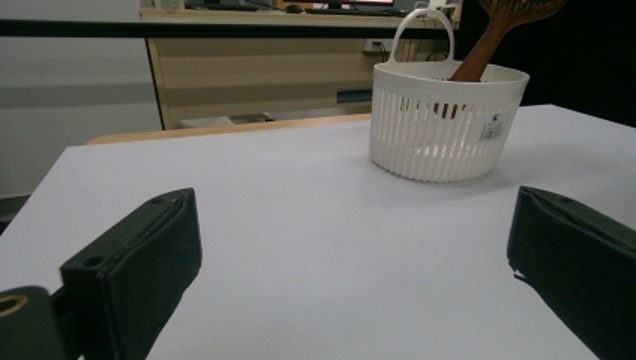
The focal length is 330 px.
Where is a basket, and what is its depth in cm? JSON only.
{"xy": [441, 123], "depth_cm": 29.4}
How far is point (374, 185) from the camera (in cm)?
32.1
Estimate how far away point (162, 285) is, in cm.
7.2
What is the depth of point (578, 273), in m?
0.07
